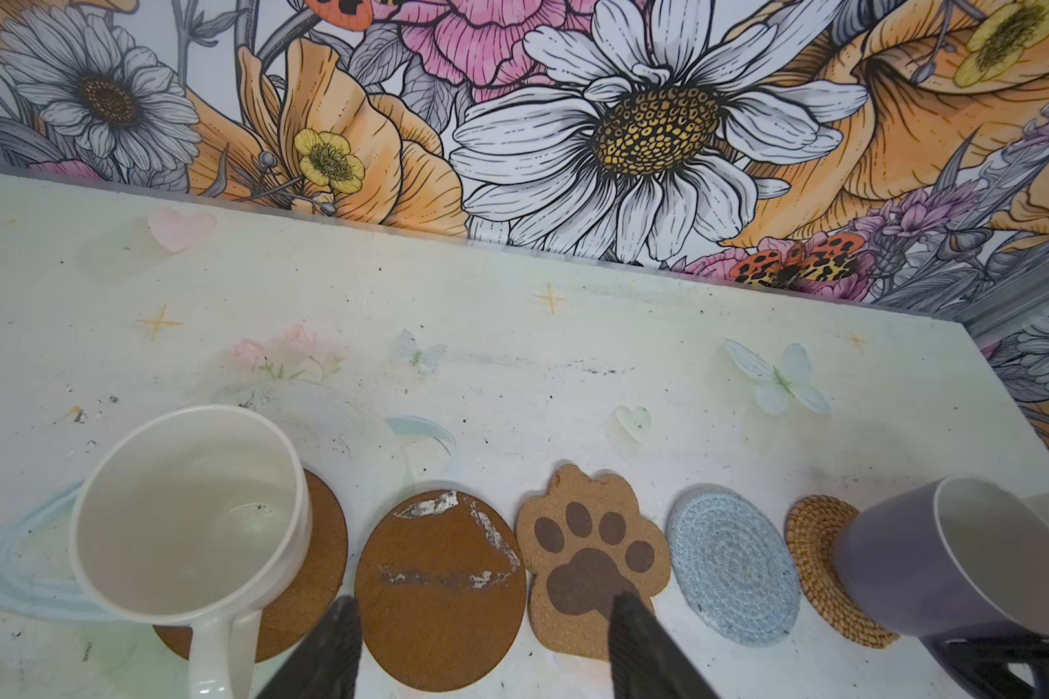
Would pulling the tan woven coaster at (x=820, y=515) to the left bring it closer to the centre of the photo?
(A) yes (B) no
(A)
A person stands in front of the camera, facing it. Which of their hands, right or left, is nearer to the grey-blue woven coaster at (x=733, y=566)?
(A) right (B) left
(B)
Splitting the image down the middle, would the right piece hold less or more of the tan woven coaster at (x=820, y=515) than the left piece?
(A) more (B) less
(A)
